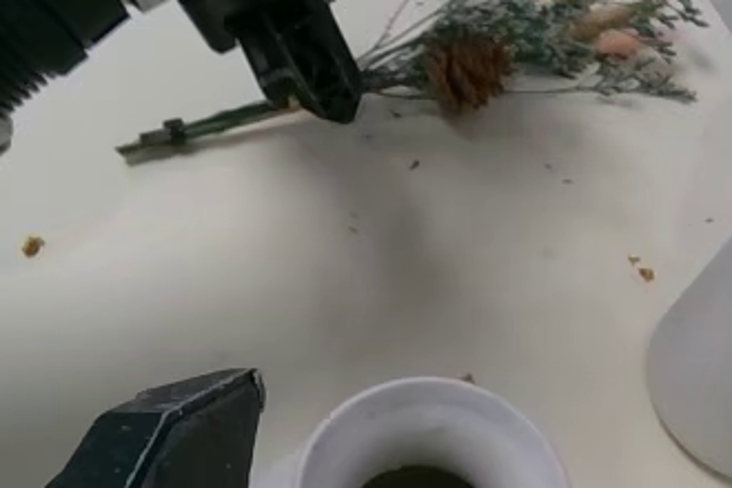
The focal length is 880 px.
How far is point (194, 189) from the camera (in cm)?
34.5
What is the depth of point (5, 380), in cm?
28.3
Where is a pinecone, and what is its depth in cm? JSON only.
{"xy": [464, 67], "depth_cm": 37.6}
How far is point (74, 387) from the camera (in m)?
0.287
